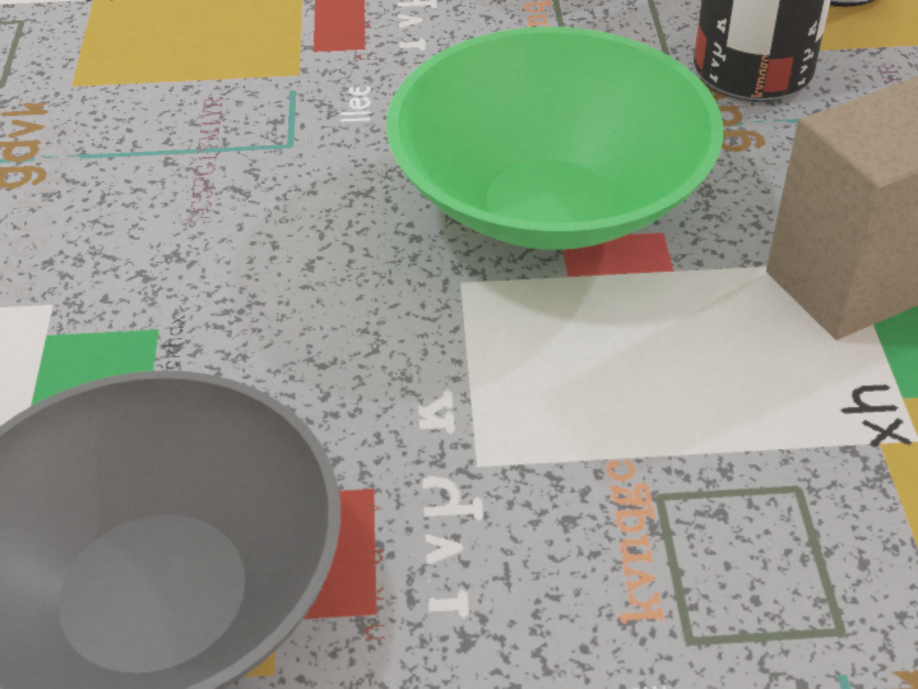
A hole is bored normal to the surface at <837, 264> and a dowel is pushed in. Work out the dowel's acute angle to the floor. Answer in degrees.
about 0 deg

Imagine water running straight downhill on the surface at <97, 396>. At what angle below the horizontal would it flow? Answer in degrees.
about 73 deg

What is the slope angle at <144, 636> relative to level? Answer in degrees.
about 0 deg

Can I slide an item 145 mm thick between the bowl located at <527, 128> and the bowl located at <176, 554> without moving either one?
nope

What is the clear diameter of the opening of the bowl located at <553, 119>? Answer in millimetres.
about 116 mm

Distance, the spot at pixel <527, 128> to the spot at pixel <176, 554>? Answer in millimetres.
about 230 mm

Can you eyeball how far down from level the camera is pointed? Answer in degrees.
about 46 deg

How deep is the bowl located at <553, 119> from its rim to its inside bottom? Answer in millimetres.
about 38 mm

